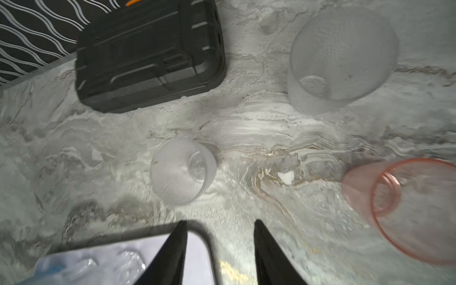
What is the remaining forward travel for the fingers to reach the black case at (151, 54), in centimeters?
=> Close to 18.8 centimeters.
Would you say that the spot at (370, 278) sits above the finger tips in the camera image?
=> No.
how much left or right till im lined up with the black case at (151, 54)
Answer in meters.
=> Probably 0.101 meters to the left.
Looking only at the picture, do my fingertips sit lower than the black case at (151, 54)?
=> Yes.
